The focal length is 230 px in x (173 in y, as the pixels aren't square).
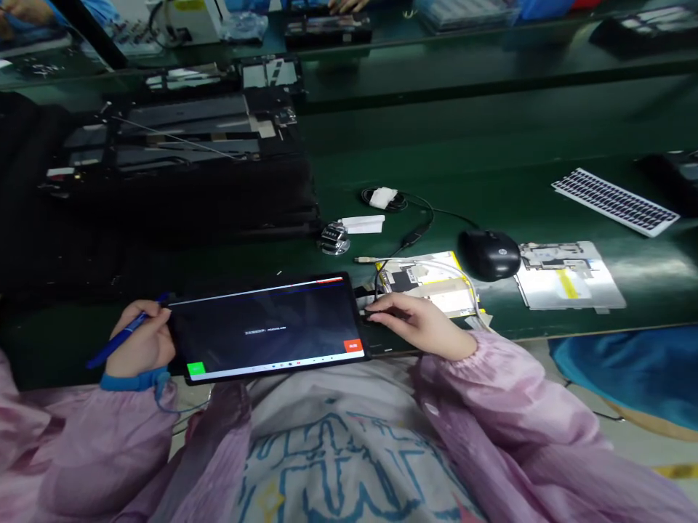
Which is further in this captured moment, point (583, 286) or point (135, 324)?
point (583, 286)

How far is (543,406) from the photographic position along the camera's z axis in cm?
27.9

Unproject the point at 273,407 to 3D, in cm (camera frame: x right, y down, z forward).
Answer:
(-10.0, 25.4, 29.4)

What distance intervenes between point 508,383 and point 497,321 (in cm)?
12.1

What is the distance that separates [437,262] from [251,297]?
28.7 centimetres

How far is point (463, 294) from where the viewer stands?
366mm

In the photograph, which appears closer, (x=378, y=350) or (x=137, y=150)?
(x=137, y=150)

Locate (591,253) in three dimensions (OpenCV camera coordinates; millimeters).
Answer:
(377, -17, 409)

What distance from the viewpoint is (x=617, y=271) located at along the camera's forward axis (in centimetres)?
39.8

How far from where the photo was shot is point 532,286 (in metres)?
0.380

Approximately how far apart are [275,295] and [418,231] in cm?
26.5

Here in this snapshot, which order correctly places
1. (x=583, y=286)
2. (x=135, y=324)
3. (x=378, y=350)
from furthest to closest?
(x=583, y=286) → (x=378, y=350) → (x=135, y=324)

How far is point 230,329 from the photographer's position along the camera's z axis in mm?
283

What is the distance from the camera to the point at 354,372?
1.212 feet

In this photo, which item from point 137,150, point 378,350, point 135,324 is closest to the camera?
point 137,150

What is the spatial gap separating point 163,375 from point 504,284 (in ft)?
1.607

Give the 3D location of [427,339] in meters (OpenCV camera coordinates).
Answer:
(0.086, 0.115, 0.269)

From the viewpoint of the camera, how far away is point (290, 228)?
36.1 cm

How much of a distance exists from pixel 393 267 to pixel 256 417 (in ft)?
1.060

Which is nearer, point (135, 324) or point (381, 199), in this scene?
point (135, 324)

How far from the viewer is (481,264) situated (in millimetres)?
375

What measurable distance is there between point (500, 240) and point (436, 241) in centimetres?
8.7

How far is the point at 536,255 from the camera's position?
0.395 meters
